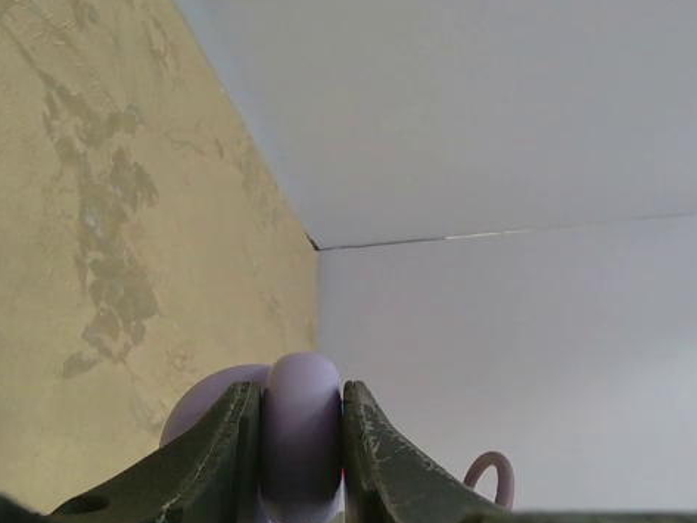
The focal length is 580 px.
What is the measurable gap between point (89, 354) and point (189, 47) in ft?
1.031

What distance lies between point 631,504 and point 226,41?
0.771m

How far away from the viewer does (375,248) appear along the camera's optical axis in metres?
0.997

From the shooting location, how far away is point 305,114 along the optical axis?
689 millimetres

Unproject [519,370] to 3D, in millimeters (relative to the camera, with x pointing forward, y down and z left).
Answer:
(865, 165, -258)

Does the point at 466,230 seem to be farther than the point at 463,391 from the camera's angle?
Yes

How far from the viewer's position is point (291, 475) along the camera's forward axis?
0.426ft

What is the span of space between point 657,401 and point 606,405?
71 mm

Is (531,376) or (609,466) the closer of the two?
(609,466)

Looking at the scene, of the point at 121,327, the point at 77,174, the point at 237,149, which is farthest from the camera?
the point at 237,149

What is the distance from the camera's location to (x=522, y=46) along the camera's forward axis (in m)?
0.608

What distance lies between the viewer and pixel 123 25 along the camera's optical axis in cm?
41.2

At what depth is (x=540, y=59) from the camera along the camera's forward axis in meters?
0.624

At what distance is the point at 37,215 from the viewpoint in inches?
11.84

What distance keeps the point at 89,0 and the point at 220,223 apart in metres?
0.229

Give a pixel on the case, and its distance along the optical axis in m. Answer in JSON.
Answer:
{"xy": [302, 447], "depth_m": 0.131}

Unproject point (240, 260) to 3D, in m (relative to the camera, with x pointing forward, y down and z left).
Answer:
(0.600, -0.001, 0.113)

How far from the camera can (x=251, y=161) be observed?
668 millimetres
